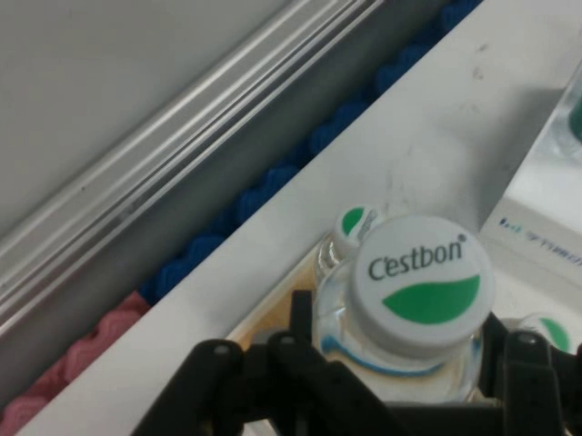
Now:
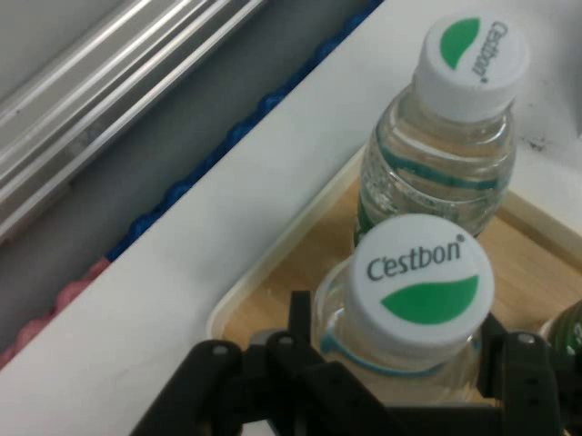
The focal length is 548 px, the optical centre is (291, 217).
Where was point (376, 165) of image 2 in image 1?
[319, 267]
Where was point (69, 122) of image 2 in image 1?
[121, 196]
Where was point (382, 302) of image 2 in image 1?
moved
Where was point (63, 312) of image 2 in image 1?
[119, 339]
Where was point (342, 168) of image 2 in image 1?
[314, 246]
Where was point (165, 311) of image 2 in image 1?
[188, 342]
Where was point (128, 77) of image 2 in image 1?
[165, 164]
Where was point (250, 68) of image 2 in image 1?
[257, 145]
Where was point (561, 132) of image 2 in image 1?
[468, 226]
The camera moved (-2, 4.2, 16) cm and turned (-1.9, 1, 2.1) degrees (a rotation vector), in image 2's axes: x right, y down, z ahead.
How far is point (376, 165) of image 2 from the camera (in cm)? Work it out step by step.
Match in image 1: (319, 267)
Lens distortion: small
With the camera's turn undone = (319, 267) rotated by (1.9, -1, -2.1) degrees = (311, 248)
Shift in y = 248 - 165 = 83 px
Pixels from centre = 248 - 217 = 31 px
Depth = (focal length × move down - pixels from centre × move ahead) / shift = (548 × 4.2 - 31 × 16) / 83 = (2301.6 - 496) / 83 = 1805.6 / 83 = 21.8 cm
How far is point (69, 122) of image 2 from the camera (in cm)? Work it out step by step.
Match in image 1: (121, 196)
Lens distortion: small
With the camera's turn undone = (121, 196) rotated by (1.9, -1, -2.1) degrees = (109, 184)
Shift in y = 184 - 122 = 62 px
Pixels from centre = 184 - 217 = -33 px
Depth = (focal length × move down - pixels from centre × move ahead) / shift = (548 × 4.2 - (-33) × 16) / 62 = (2301.6 - (-528)) / 62 = 2829.6 / 62 = 45.6 cm
